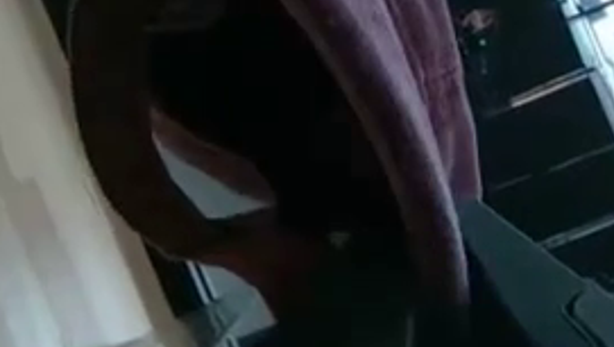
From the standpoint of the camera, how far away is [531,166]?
10.954 feet

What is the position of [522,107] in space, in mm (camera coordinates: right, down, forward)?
(989, -301, 3279)

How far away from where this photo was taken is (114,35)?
9.3 centimetres

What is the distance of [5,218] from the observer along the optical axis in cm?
34.6

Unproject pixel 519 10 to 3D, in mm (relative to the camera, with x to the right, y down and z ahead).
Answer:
(948, -723, 3138)

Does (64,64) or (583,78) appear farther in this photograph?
(583,78)

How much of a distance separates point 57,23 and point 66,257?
5.95 inches

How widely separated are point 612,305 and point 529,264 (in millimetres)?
11

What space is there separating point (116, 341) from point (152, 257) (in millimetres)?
74

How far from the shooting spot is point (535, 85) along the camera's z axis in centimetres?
320.6

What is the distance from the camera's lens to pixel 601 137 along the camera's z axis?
10.667ft

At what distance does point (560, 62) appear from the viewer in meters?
3.16

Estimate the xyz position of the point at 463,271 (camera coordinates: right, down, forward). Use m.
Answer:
(0.017, 0.011, 0.081)

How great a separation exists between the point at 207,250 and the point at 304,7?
0.04m

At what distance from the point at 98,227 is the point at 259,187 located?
12.98 inches

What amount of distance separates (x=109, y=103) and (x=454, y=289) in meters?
0.05

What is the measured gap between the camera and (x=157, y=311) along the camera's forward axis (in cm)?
44.6

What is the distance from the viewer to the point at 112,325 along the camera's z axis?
0.40 meters

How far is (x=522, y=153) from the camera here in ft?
10.92
